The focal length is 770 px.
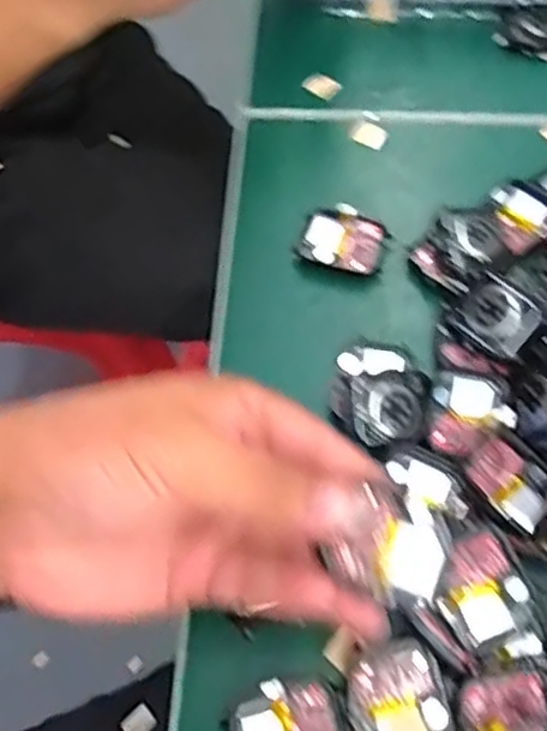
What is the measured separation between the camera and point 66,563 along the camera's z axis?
27.1 centimetres

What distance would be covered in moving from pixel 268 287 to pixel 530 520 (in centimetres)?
17.9

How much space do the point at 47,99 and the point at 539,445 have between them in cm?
48.1

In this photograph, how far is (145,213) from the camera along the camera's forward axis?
1.898 feet

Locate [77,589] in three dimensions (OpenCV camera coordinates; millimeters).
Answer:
(-65, 75, 277)

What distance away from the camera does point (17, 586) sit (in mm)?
272

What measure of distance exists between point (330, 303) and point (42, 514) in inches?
7.56

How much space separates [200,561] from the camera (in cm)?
28.9

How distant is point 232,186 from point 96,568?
0.785 ft

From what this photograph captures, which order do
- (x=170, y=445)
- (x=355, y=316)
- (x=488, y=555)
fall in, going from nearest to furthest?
(x=170, y=445), (x=488, y=555), (x=355, y=316)

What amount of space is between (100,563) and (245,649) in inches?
3.52

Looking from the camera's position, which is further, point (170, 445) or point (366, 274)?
point (366, 274)

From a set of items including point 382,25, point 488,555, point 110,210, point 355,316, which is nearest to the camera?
point 488,555

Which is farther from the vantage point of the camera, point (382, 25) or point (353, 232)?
point (382, 25)

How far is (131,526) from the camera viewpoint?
266 millimetres

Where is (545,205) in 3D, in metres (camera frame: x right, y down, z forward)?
(0.148, -0.087, 0.401)

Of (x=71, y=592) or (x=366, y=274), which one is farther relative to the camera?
(x=366, y=274)

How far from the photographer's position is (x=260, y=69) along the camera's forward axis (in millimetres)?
498

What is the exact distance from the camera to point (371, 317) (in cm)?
39.6

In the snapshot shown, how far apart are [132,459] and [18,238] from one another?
1.221 feet

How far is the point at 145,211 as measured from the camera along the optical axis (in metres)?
0.578

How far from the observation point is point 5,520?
26.0cm

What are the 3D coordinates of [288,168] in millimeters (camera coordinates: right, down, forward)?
(10, -115, 443)
